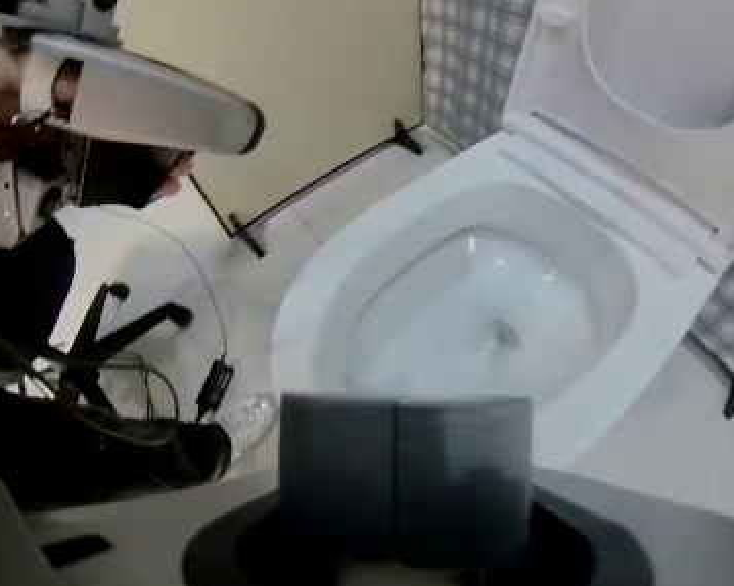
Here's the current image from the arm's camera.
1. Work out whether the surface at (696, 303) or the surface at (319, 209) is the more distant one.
Given the surface at (696, 303) and the surface at (319, 209), the farther one from the lens is the surface at (319, 209).
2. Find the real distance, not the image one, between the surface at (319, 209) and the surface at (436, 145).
Taking depth into account, the surface at (319, 209) and the surface at (436, 145) are 52.1 centimetres apart.
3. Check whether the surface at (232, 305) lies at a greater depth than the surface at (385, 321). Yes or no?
yes
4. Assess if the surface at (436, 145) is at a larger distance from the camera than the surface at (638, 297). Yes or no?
yes
